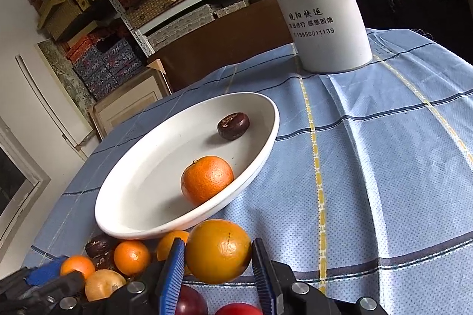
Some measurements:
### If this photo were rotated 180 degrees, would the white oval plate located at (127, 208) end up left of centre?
no

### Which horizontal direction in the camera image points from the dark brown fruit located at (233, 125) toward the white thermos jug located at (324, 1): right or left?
right

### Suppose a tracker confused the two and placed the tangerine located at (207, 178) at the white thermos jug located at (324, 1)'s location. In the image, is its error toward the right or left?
right

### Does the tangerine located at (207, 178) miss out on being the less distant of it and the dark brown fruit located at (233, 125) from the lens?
no

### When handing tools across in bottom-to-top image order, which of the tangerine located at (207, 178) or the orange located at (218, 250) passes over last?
the tangerine

